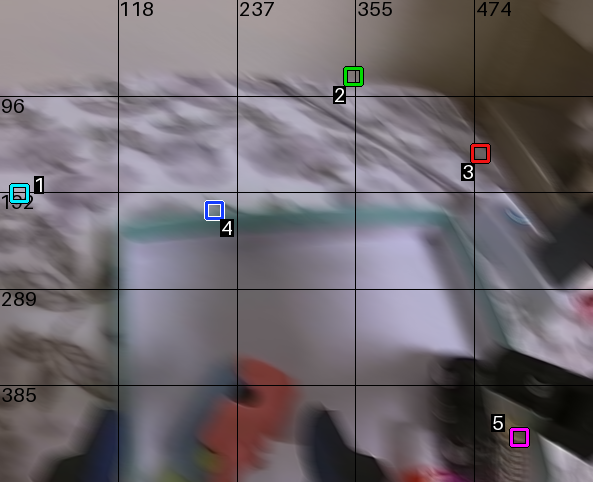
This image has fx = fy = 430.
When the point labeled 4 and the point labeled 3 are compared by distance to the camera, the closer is the point labeled 4.
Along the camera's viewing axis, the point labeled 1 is 27 cm out.
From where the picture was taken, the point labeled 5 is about 21 cm away.
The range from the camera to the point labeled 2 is 48 cm.
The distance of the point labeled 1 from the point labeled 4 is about 15 cm.
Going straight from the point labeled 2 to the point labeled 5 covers 41 cm.
